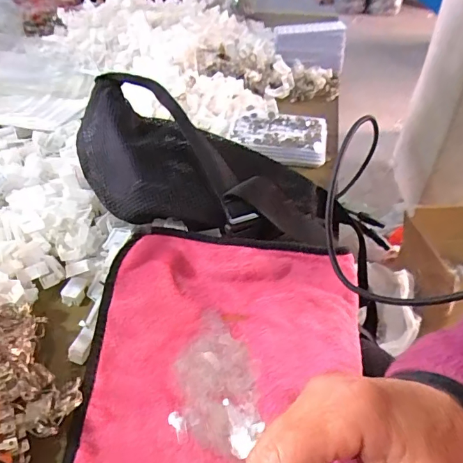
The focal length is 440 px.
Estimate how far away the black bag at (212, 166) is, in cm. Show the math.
Edges: (89, 95), (325, 245)
True size ~ 29.1 cm
Size in the image = sqrt((325 - 89)**2 + (245 - 95)**2) = 280 px
Distance = focal length * true size / size in the image = 440 * 29.1 / 280 = 45.7 cm
